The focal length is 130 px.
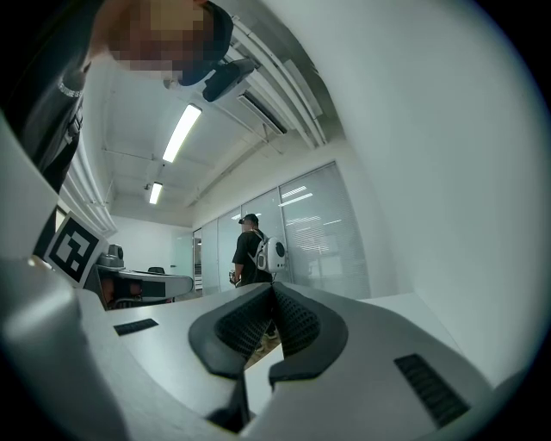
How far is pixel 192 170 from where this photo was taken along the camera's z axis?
299.5 cm

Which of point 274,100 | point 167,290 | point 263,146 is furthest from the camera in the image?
point 263,146

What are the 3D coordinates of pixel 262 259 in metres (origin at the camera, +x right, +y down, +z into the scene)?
(-0.126, 0.449, 1.411)

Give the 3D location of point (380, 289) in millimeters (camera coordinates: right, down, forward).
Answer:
(1236, 817, 1152)

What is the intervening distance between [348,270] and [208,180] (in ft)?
12.255

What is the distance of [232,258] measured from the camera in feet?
9.349

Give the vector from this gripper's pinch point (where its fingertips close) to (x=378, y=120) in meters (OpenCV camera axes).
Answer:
(0.524, -0.542, 0.337)

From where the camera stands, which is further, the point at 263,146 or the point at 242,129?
the point at 263,146

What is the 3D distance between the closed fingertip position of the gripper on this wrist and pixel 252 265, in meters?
1.441

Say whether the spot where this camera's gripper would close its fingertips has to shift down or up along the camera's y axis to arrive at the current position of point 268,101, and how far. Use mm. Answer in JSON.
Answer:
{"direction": "up", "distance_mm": 1478}

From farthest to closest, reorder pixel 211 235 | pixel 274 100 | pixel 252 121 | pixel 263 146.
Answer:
pixel 211 235, pixel 263 146, pixel 252 121, pixel 274 100

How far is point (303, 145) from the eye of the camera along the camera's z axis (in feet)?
6.983

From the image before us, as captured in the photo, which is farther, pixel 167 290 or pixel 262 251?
pixel 262 251

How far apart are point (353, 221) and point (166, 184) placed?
462.6 centimetres

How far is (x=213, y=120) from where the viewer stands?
1.871 m

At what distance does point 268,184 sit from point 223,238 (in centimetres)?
178.3

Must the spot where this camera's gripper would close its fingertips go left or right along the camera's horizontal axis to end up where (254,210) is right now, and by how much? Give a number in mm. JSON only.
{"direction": "left", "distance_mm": 383}

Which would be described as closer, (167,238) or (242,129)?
(242,129)

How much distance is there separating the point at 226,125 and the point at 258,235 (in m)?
2.130

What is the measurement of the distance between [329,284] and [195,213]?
507.2 cm

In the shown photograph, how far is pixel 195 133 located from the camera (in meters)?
2.007

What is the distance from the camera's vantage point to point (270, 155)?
2600 millimetres

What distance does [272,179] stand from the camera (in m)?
2.456

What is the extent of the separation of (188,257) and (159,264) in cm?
105.9

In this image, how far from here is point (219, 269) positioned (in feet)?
10.231

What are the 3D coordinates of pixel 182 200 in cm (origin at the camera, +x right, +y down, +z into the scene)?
(-339.6, -71.9, 430.3)

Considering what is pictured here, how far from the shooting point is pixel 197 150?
243.9cm
